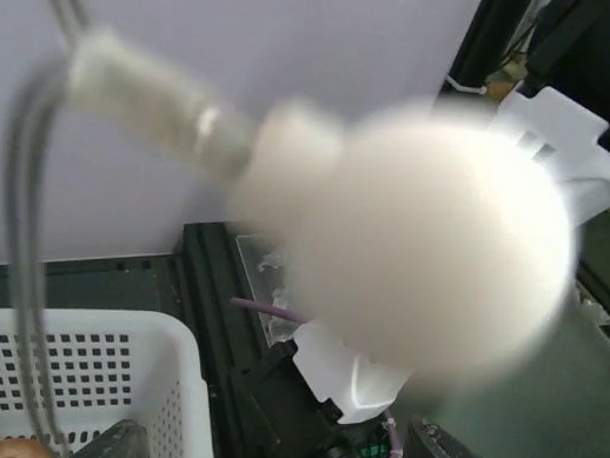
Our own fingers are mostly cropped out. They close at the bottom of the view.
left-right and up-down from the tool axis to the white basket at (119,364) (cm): left by 12.8 and down by 14.2
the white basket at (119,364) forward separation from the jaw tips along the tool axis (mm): 227
